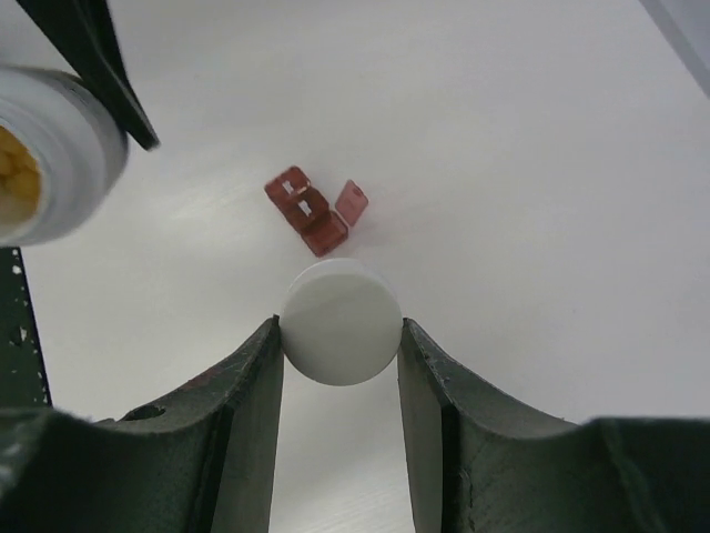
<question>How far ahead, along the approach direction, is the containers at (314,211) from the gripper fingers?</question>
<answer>Approximately 218 mm</answer>
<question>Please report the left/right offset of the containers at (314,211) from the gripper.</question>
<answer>Left: 33 mm</answer>
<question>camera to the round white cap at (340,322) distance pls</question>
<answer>Approximately 132 mm</answer>
